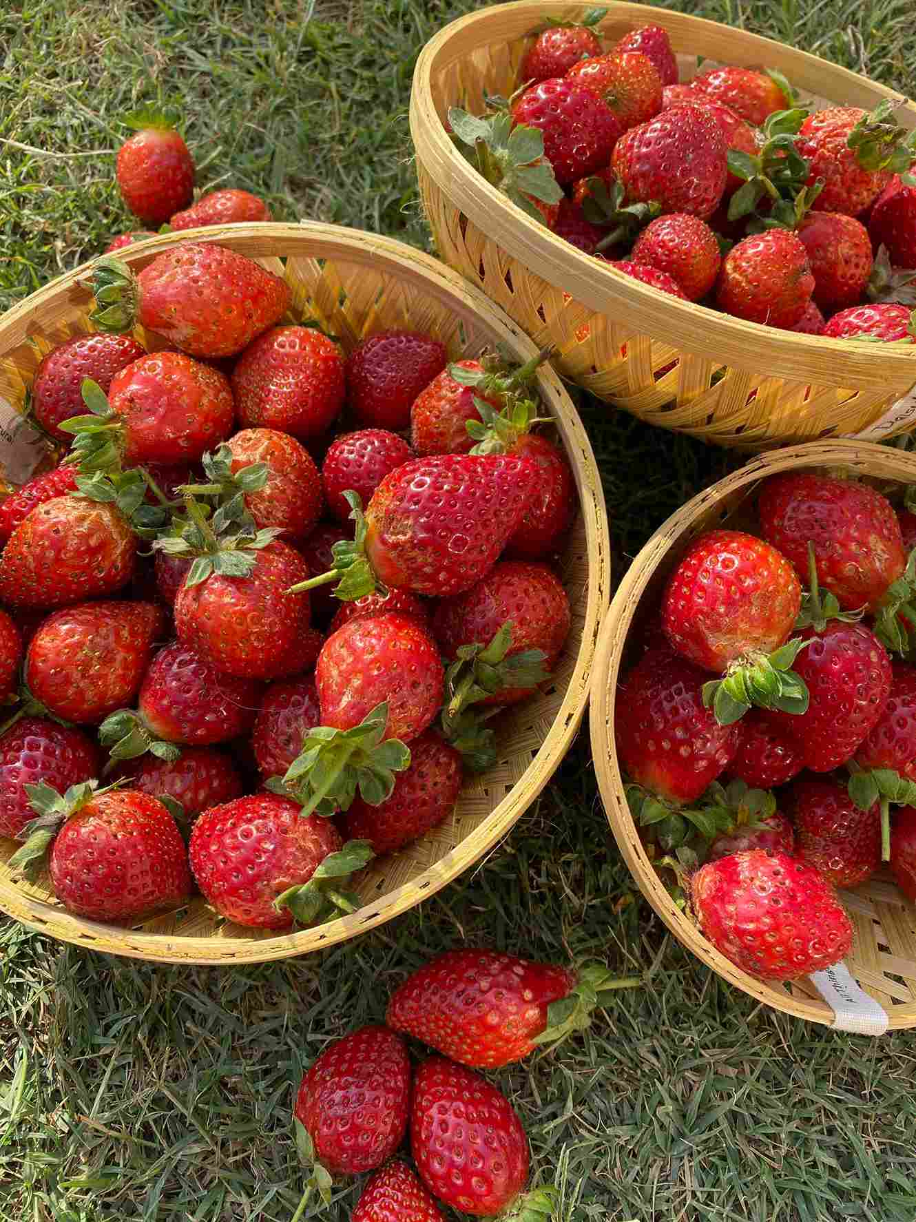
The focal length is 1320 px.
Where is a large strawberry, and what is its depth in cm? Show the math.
Location: (192, 298)
Edge pixels: (94, 291), (290, 301)
Apparent size = √((290 - 94)² + (301 - 291)²) = 196 px
True size ≈ 4.9 cm
Depth = focal length × true size / apparent size = 1320 × 4.9 / 196 = 33.0 cm
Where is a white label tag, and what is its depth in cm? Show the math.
Location: (850, 1002)
Edge pixels: (819, 972), (881, 1034)
Apparent size = √((881 - 819)² + (1034 - 972)²) = 88 px
True size ≈ 2.1 cm
Depth = focal length × true size / apparent size = 1320 × 2.1 / 88 = 31.5 cm
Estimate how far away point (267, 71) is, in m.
0.442
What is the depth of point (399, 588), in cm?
31.0
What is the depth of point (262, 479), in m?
0.317
